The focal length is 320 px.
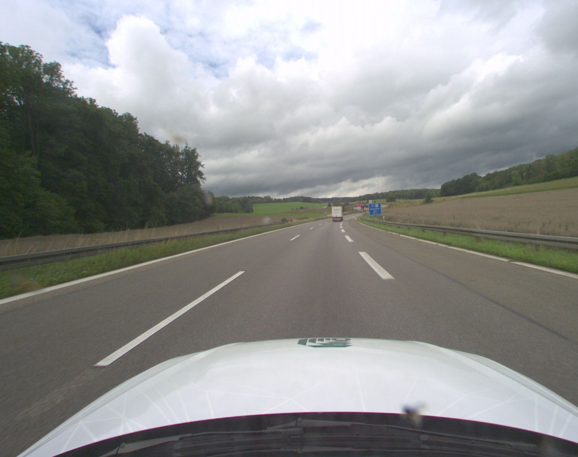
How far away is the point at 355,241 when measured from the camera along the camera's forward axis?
19056 millimetres

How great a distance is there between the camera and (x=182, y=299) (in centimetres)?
622

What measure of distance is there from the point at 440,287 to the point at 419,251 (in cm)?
703

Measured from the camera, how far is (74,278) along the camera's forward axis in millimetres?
9097

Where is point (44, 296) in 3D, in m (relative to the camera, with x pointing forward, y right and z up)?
(7.22, -4.93, -1.35)

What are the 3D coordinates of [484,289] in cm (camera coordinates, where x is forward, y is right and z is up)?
(622, 397, -121)

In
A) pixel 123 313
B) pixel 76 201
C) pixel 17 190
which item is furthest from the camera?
pixel 76 201

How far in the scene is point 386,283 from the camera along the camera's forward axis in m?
7.19

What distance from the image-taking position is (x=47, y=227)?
57.1 metres

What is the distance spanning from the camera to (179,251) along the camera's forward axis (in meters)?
15.2

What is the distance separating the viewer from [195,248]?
16.9 meters

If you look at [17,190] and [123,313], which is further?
[17,190]

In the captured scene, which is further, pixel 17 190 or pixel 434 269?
pixel 17 190

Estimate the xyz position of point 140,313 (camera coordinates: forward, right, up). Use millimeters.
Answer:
(5613, -2369, -1349)

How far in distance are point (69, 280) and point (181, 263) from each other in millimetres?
3197

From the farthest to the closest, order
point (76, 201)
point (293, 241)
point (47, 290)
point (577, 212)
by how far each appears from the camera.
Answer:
point (76, 201), point (577, 212), point (293, 241), point (47, 290)

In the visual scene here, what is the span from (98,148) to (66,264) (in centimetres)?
7392

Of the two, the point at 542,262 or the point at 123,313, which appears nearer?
the point at 123,313

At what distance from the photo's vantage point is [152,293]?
699 cm

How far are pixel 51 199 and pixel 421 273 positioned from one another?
66.5 m

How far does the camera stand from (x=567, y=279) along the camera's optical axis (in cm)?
669

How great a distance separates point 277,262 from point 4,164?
6442cm

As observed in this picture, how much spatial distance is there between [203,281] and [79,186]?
6962 centimetres
